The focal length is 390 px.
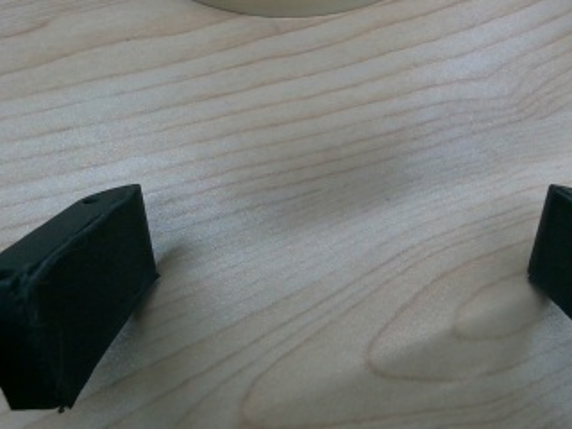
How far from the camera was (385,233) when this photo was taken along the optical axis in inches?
3.84

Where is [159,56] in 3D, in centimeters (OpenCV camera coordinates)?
(-3.9, -4.9, 12.3)

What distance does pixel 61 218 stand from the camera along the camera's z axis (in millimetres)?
74

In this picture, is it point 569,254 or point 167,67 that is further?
point 167,67

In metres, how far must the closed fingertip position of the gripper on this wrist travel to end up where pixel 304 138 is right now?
0.02

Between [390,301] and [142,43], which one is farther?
[142,43]

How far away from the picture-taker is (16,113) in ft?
0.39

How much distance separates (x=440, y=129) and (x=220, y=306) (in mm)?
77

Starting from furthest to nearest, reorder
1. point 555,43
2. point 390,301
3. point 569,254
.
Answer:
1. point 555,43
2. point 390,301
3. point 569,254

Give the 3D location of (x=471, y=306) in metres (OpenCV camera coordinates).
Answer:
(0.044, 0.022, 0.089)

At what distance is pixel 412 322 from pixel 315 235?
3.1cm

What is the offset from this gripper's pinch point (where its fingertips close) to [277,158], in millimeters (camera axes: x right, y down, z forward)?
(-16, -11, 1)

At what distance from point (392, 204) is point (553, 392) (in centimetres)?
5.6

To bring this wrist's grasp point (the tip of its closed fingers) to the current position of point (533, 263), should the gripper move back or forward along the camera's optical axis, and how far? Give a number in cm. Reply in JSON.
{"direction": "back", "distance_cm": 1.8}

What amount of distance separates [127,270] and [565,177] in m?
0.11

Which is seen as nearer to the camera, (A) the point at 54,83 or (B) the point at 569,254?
(B) the point at 569,254

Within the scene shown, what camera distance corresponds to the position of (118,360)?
0.296ft

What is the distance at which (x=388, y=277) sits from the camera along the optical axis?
93 mm

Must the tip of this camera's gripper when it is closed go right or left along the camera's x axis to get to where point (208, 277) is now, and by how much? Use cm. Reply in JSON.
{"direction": "left", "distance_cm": 3.2}

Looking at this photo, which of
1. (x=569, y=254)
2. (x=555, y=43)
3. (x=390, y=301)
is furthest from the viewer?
(x=555, y=43)

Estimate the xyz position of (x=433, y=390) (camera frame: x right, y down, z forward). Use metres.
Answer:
(0.033, 0.039, 0.083)

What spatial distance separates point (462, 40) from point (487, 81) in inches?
0.69

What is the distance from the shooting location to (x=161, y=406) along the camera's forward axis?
86mm

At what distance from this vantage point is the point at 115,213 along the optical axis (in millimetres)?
76

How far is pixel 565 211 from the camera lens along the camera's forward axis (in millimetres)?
71

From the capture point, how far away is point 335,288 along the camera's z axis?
9.3cm

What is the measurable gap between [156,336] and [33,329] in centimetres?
3.6
